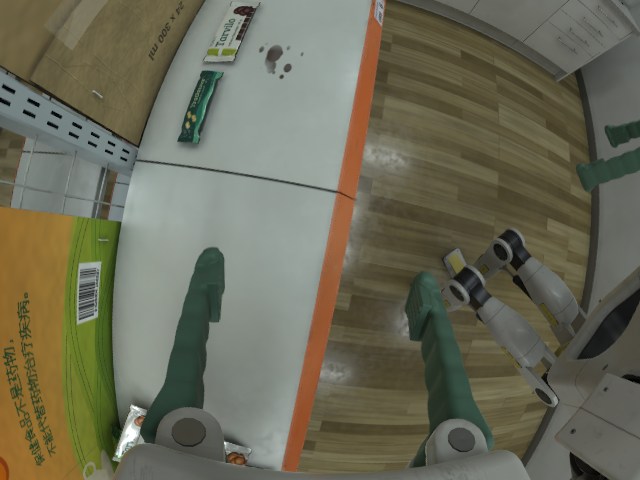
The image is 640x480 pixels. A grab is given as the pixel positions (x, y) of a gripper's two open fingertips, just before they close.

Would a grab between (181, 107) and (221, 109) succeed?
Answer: Yes

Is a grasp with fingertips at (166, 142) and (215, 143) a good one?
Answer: No

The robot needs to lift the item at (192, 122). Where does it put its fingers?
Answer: [[185, 104], [219, 106]]

